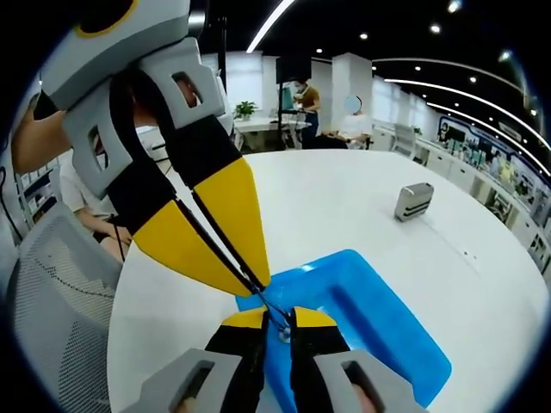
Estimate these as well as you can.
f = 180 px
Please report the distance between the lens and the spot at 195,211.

That's 335 mm.

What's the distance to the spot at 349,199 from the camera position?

I'd estimate 375 mm.

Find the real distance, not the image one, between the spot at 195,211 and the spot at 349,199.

Around 321 mm.

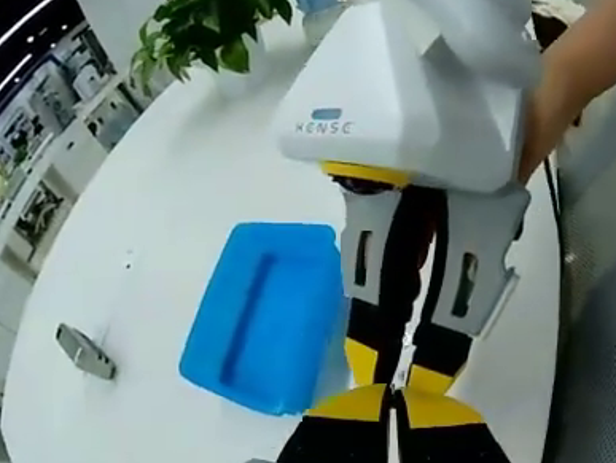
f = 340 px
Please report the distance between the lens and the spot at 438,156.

That's 76 mm.

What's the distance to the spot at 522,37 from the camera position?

I'd estimate 59 mm.

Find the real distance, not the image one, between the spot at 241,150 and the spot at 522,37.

Around 522 mm.

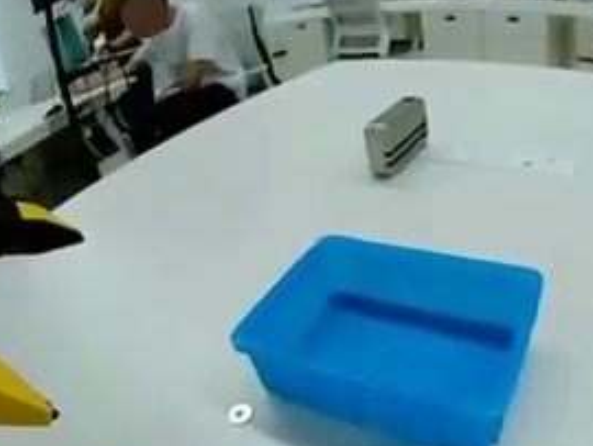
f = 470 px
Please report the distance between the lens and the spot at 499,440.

That's 225 mm.

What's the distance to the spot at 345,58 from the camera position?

I'd estimate 2884 mm.

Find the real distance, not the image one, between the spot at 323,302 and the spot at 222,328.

Around 87 mm.

